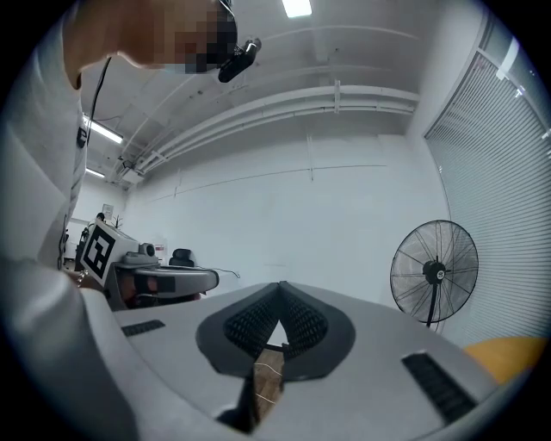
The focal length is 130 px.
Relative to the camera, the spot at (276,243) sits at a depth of 1453 mm.
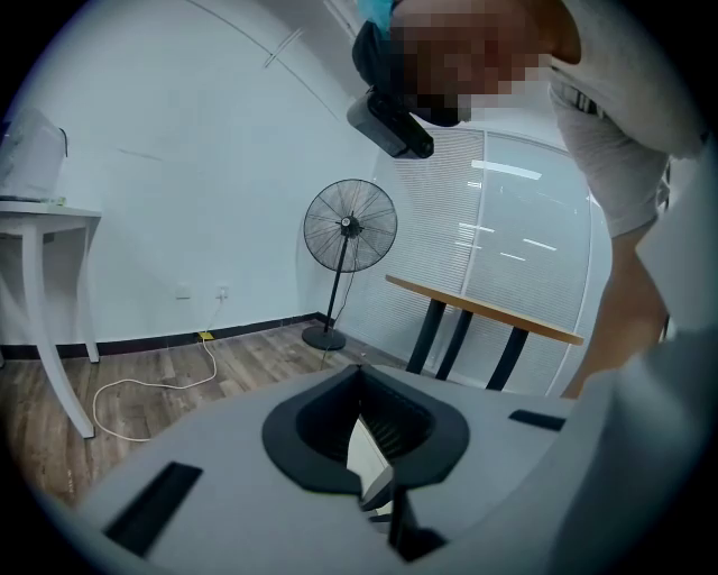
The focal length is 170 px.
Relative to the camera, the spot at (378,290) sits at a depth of 1718 mm.
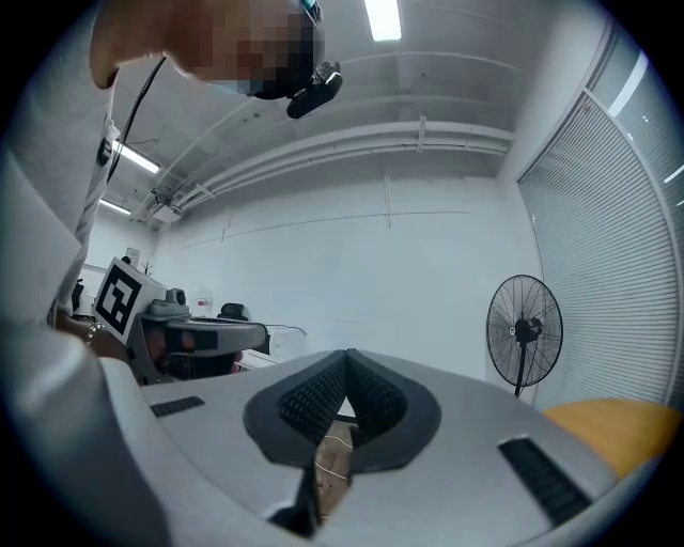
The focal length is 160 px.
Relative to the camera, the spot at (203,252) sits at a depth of 2453 mm.
